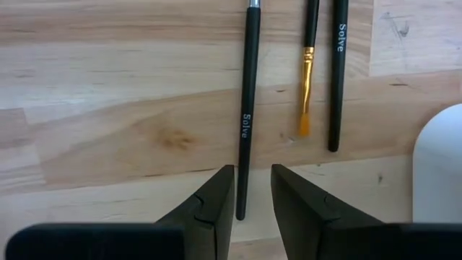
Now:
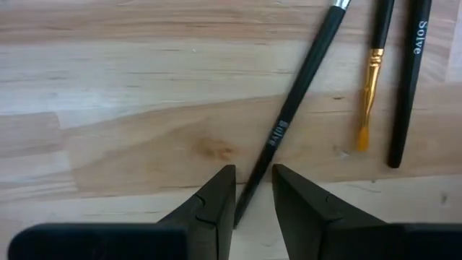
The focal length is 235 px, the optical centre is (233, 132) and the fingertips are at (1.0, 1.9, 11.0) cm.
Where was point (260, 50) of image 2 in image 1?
[212, 50]
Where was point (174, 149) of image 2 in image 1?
[137, 141]
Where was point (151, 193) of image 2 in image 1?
[117, 183]
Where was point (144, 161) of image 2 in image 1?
[109, 152]
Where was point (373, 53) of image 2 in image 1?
[306, 51]
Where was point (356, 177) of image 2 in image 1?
[303, 161]
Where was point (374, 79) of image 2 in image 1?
[308, 74]
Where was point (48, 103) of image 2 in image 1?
[16, 100]
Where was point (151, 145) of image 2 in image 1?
[115, 137]
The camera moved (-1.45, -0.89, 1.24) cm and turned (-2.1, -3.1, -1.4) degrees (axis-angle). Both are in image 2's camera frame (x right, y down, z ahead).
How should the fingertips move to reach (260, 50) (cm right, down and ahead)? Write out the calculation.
In image 1: (212, 50)
Lens distortion: small
Corrected for the turn = (212, 50) rotated by (2.1, 3.1, 1.4) degrees = (227, 40)
Disparity in x = 227 - 260 = -33 px
Pixels from centre = 227 - 233 = -6 px
Depth = (focal length * move right - pixels from centre * move ahead) / disparity = (235 * (-1.45) - (-6) * 1.24) / (-33) = (-340.75 - (-7.44)) / (-33) = -333.31 / (-33) = 10.1 cm
Right of the camera = (x - centre x) * depth / focal length = (260 - 233) * 10.1 / 235 = 1.2 cm
Down from the camera = (y - centre y) * depth / focal length = (50 - 132) * 10.1 / 235 = -3.5 cm
Offset = (right, down, depth) - fingertips = (1.2, -3.5, 10.1) - (1.0, 1.9, 11.0) = (0.2, -5.4, -0.9) cm
Between the fingers? no
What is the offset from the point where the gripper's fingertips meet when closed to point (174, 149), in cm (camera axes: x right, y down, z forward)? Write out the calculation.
In image 1: (137, 141)
Lens distortion: small
Corrected for the turn = (137, 141) rotated by (2.1, 3.1, 1.4) degrees = (151, 130)
Disparity in x = 151 - 174 = -23 px
Pixels from centre = 151 - 233 = -82 px
Depth = (focal length * move right - pixels from centre * move ahead) / disparity = (235 * (-1.45) - (-82) * 1.24) / (-23) = (-340.75 - (-101.68)) / (-23) = -239.07 / (-23) = 10.4 cm
Right of the camera = (x - centre x) * depth / focal length = (174 - 233) * 10.4 / 235 = -2.6 cm
Down from the camera = (y - centre y) * depth / focal length = (149 - 132) * 10.4 / 235 = 0.8 cm
Offset = (right, down, depth) - fingertips = (-2.6, 0.8, 10.4) - (1.0, 1.9, 11.0) = (-3.6, -1.1, -0.6) cm
Between the fingers? maybe
